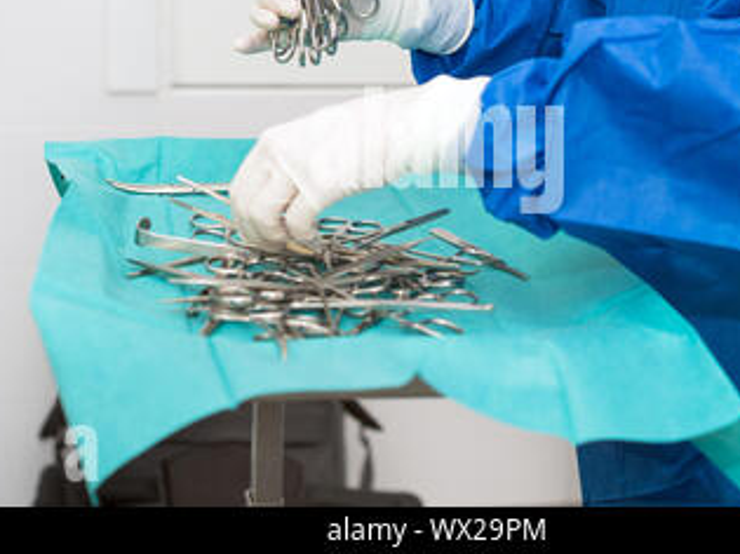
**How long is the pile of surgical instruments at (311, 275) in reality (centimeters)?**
Around 28.3 centimeters, longest side.

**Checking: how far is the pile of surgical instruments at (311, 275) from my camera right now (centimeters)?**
That's 136.7 centimeters.

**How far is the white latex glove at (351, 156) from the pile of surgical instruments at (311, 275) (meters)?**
Roughly 0.098 meters in a straight line.

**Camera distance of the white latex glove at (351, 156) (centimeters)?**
Roughly 133.3 centimeters from the viewpoint.

